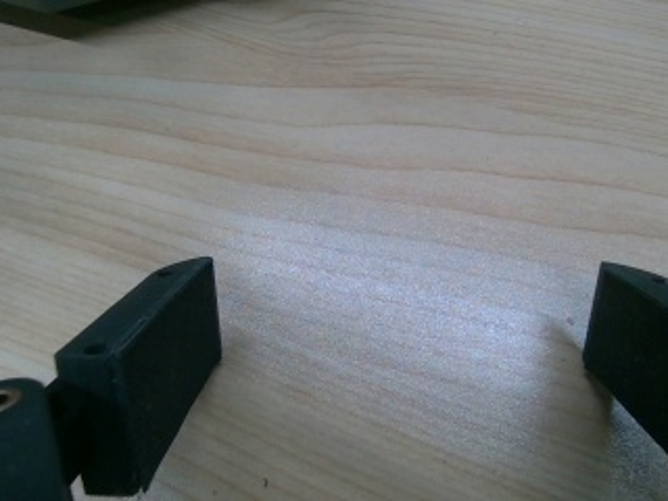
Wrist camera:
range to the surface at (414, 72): 20 centimeters.
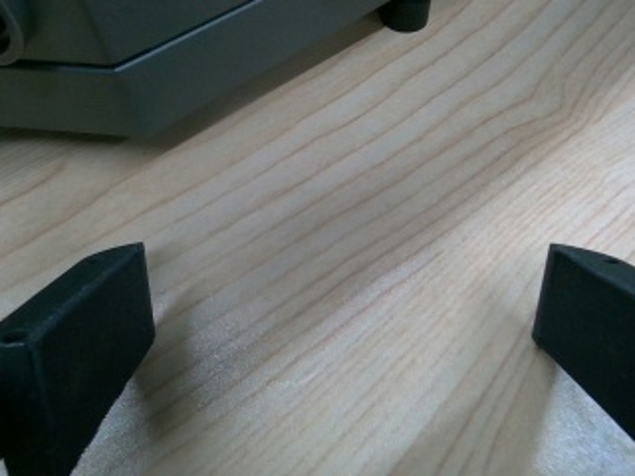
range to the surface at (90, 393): 7 centimeters.
